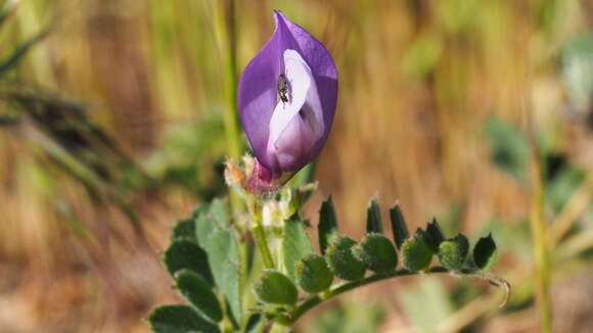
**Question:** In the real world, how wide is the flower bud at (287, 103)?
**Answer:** I'd say 1.2cm.

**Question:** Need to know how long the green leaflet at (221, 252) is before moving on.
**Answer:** It measures roughly 1.7cm.

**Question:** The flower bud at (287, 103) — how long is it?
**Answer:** I'd say 1.9cm.

